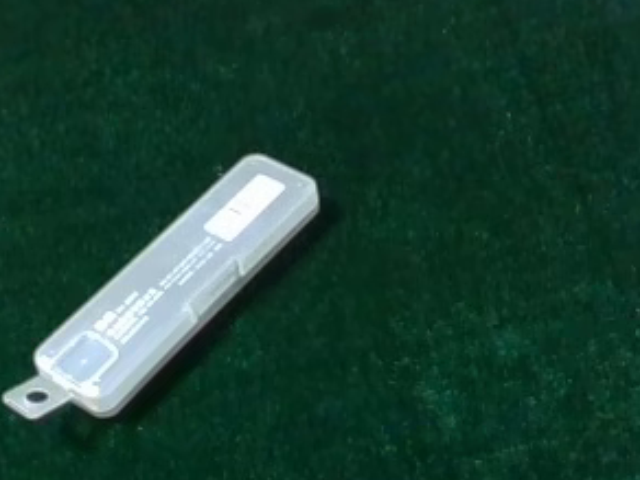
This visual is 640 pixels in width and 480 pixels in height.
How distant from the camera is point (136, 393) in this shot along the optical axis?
1.580 feet

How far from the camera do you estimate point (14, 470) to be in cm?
46.4

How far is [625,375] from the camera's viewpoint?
474 mm

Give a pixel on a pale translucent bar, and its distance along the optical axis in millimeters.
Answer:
(165, 288), 495 millimeters

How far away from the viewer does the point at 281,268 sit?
51.8cm

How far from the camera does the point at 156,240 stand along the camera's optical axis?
523 millimetres

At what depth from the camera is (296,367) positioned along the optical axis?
486 millimetres

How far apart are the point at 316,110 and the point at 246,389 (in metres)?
0.151

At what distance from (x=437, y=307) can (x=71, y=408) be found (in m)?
0.140

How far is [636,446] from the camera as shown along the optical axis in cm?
45.3

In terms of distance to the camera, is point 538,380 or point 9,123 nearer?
point 538,380

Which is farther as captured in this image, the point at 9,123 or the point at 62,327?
the point at 9,123

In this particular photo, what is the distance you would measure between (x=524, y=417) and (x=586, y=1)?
0.785 feet

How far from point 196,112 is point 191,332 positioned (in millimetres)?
128

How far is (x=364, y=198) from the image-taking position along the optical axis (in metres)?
0.543

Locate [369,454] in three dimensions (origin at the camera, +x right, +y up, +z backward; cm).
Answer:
(1.7, -7.4, -45.8)

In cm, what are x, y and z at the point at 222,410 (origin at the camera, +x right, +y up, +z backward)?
(-3.5, -6.1, -47.4)
